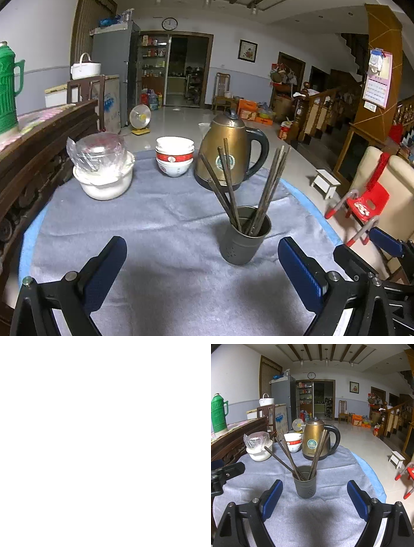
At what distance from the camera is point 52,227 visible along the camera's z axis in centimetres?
29.8

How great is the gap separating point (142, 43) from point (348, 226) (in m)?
5.107

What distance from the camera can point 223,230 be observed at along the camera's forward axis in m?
0.398

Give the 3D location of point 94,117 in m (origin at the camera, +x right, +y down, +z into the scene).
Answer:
(-0.547, -0.263, 0.736)

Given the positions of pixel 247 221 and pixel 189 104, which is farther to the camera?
pixel 189 104

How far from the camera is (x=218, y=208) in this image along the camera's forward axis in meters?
0.465

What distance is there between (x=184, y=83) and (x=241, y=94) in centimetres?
155.3

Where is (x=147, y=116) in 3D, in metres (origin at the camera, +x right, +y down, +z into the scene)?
(-0.840, -0.750, 2.388)

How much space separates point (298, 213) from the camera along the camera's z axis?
48.0cm

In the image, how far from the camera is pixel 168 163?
0.509 m

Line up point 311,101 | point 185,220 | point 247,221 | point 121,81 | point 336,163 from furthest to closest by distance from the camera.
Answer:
1. point 311,101
2. point 121,81
3. point 336,163
4. point 185,220
5. point 247,221

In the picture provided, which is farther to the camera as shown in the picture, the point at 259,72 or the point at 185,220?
the point at 259,72

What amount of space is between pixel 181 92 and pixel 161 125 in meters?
2.205

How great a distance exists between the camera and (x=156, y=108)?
3882 mm

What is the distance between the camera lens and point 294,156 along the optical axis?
257.8cm

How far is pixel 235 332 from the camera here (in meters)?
0.197

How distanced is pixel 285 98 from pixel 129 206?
490.7cm

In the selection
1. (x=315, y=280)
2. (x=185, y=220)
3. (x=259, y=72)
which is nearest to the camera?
(x=315, y=280)

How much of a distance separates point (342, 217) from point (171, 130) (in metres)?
2.596

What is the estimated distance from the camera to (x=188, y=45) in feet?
12.655

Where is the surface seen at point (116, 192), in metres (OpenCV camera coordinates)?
(-0.238, 0.062, 0.425)

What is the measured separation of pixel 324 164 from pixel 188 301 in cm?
269.0
